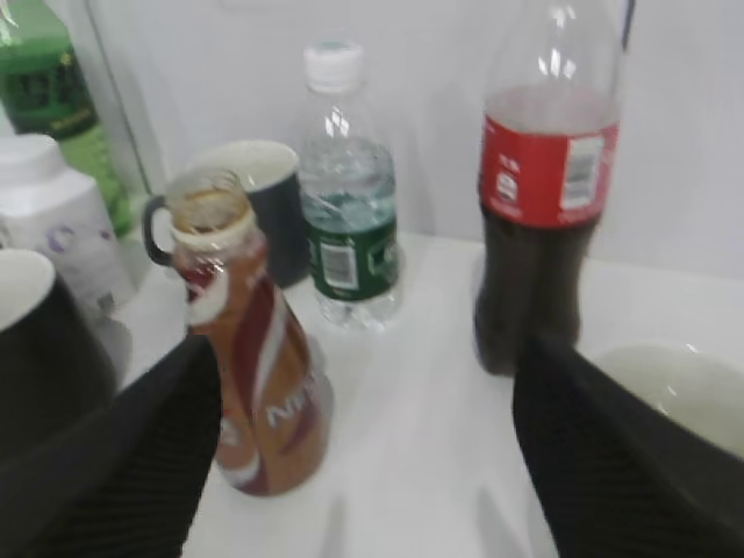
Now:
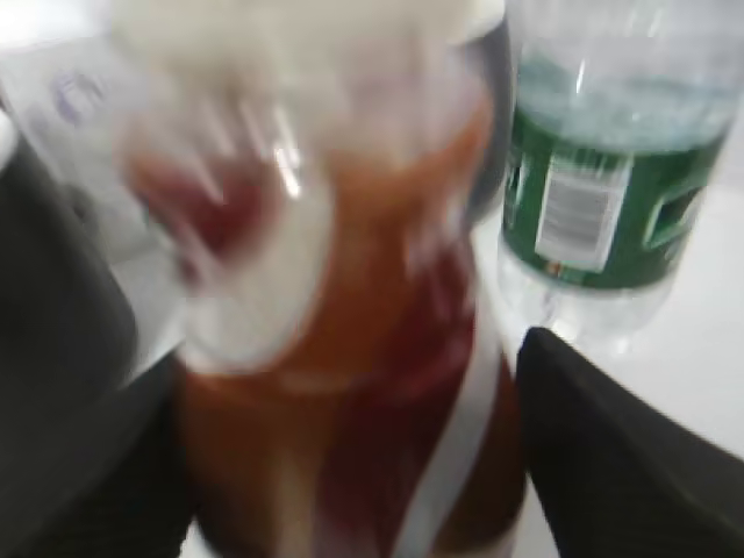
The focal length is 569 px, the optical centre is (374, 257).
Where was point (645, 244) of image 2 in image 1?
[373, 273]
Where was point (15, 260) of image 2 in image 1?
[60, 324]
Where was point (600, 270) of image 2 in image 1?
[357, 288]
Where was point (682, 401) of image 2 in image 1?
[406, 346]
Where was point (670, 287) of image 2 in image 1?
[399, 293]
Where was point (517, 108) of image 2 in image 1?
[304, 217]
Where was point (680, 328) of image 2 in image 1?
[409, 313]
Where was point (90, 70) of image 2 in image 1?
[67, 221]
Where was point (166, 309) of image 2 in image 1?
[123, 353]
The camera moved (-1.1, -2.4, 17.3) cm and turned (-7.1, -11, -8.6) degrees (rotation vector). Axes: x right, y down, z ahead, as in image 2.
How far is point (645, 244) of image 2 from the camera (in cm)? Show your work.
In image 1: (373, 273)
Lens distortion: small
Corrected for the turn = (373, 273) rotated by (7.1, 11, 8.6) degrees = (486, 210)
Shift in x = 486 - 645 = -159 px
Pixels from centre = 486 - 374 = 112 px
Depth = (focal length * move right - pixels from centre * move ahead) / shift = (569 * (-1.1) - 112 * 17.3) / (-159) = (-625.9 - 1937.6) / (-159) = -2563.5 / (-159) = 16.1 cm
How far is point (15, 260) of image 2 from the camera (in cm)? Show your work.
In image 1: (60, 324)
Lens distortion: small
Corrected for the turn = (60, 324) rotated by (7.1, 11, 8.6) degrees = (190, 215)
Shift in x = 190 - 15 = 175 px
Pixels from centre = 190 - 374 = -184 px
Depth = (focal length * move right - pixels from centre * move ahead) / shift = (569 * (-1.1) - (-184) * 17.3) / 175 = (-625.9 - (-3183.2)) / 175 = 2557.3 / 175 = 14.6 cm
